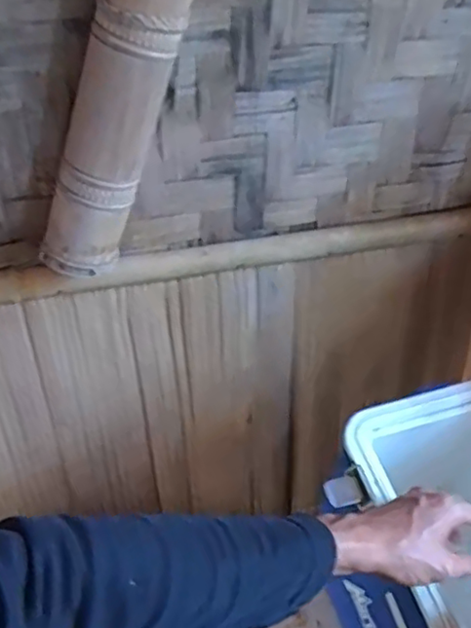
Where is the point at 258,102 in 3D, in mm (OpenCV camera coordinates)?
(26, -234, 680)

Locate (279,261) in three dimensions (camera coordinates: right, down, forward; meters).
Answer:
(0.057, -0.068, 0.792)

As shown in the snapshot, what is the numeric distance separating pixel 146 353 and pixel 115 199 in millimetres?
259

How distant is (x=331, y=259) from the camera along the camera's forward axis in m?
0.81

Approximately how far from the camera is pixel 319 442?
3.031ft

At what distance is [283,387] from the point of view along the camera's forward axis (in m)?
0.89

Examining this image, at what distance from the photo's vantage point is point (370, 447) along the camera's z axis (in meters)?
0.63

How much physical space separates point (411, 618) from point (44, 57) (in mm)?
646

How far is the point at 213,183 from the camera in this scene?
0.72m

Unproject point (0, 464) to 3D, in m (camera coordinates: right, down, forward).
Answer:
(-0.303, 0.195, 0.829)

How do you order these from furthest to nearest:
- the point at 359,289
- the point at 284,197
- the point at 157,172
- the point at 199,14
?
the point at 359,289 → the point at 284,197 → the point at 157,172 → the point at 199,14

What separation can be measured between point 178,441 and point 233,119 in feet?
1.49

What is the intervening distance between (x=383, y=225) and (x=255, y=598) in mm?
519

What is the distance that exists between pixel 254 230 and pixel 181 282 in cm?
11.1

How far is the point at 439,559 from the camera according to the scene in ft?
1.56

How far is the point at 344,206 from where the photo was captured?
31.05 inches

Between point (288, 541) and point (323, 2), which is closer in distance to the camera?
point (288, 541)

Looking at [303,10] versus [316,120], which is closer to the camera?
[303,10]

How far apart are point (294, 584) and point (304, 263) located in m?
0.44

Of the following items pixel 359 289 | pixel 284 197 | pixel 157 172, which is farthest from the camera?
pixel 359 289

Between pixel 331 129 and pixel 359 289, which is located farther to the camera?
pixel 359 289

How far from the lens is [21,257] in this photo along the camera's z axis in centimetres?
72.2

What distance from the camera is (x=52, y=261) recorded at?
662 mm
